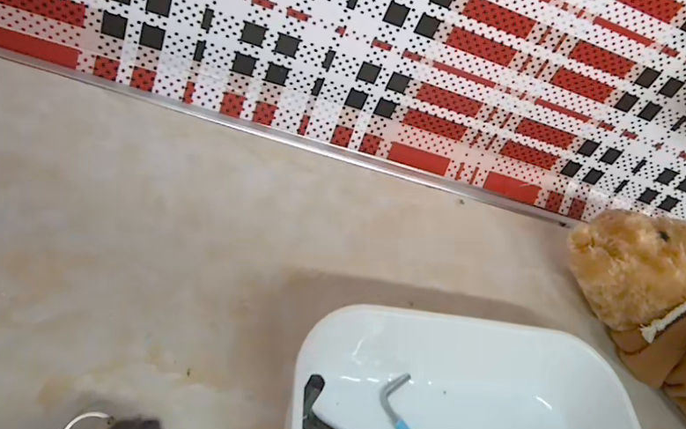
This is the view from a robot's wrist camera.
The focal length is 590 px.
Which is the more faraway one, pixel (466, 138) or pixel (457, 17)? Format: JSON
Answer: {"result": "pixel (466, 138)"}
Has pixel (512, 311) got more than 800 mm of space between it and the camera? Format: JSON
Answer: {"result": false}
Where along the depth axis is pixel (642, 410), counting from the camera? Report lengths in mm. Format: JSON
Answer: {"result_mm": 522}
